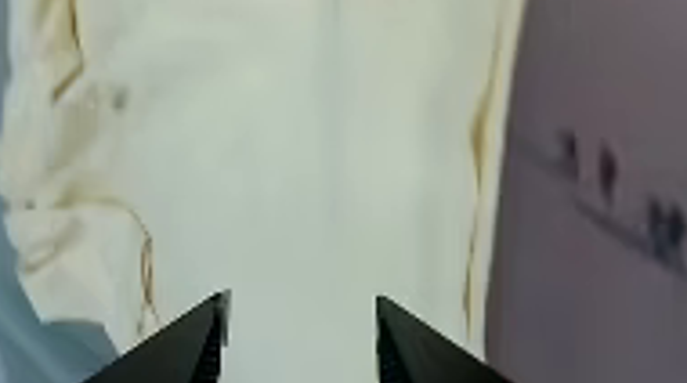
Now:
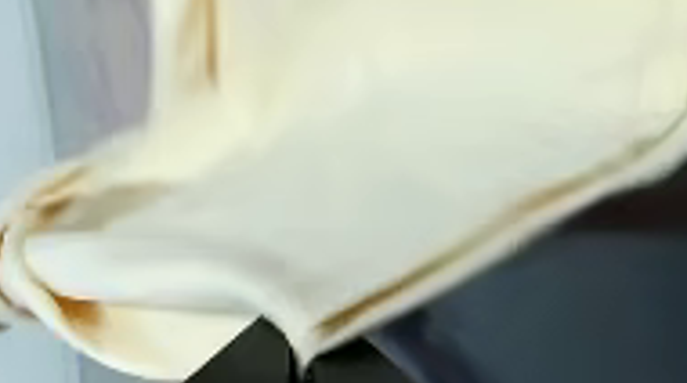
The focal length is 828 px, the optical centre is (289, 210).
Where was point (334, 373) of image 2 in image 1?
on the gripper
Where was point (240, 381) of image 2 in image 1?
on the gripper
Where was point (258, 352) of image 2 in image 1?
on the gripper
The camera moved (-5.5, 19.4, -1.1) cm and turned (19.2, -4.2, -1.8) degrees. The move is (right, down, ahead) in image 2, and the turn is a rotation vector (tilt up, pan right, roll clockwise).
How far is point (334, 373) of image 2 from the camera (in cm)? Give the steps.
Match in image 1: it moves with the camera, so can't triangulate
Depth ≈ 15.2 cm
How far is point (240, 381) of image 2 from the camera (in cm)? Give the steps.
Match in image 1: it moves with the camera, so can't triangulate
Depth ≈ 14.7 cm
